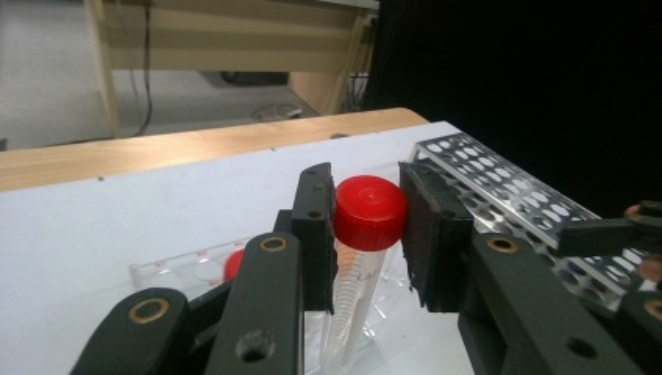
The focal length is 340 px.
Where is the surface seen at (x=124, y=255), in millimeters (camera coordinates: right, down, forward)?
(-171, 56, 279)

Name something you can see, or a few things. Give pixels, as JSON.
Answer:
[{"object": "clear tube", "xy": [352, 300]}]

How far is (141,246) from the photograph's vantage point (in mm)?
290

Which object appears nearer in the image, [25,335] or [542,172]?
[25,335]

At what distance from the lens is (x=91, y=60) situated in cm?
210.4

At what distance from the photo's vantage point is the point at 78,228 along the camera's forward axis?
289 mm

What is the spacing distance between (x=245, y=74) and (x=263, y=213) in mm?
2340

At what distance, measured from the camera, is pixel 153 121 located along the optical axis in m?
1.693

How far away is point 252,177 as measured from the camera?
0.400 metres

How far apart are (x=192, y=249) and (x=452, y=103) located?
1.188 meters

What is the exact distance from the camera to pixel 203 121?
5.914 feet

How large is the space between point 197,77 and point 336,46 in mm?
1014

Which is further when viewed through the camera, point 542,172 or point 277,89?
point 277,89

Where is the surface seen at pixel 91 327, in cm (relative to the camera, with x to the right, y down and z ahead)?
(-16.4, 9.5, 23.0)

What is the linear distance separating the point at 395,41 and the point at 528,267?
1.549m

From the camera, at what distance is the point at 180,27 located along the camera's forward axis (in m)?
1.339

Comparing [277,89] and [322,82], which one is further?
[277,89]

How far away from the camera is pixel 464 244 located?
0.252 ft
